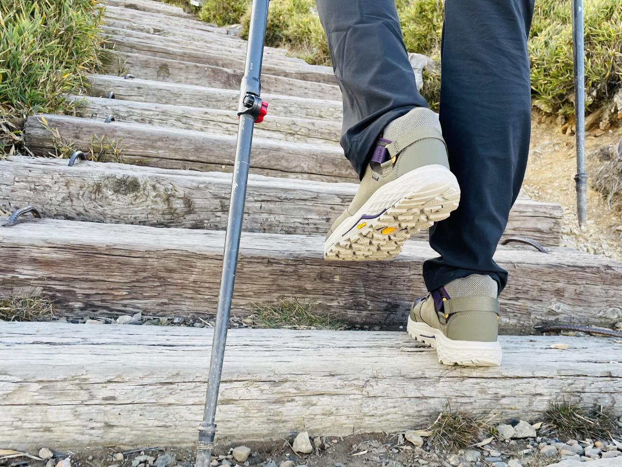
Query: Distance between the rusty metal bracket seen at 526,242 and the weathered wooden log seen at 188,149 please
No need to be exact.
Result: 88 centimeters
Query: camera to the hiking boot seen at 397,191 distance pls
No need to be exact.
Result: 93 centimeters
Query: Looking at this photo, what's the depth of the rusty metal bracket seen at 526,242? No need to be exact.
Result: 148 centimeters
Query: Camera-to-weathered wooden log seen at 188,149 range? No need to be exact.
Result: 163 centimeters
Query: Order the velcro ankle strap seen at 413,139 and the point at 72,242 by distance to the camera: which is closest?
Result: The velcro ankle strap seen at 413,139
Query: How far from the camera would you say the point at 209,122 is? No need to be exact.
Result: 192 centimeters
Query: For this image, determine the depth of the point at 16,194. No need to be exact.
Result: 131 centimeters
Query: How much distance separates the camera from the cream midsole seen at 400,193? No need to be exact.
Result: 92 centimeters
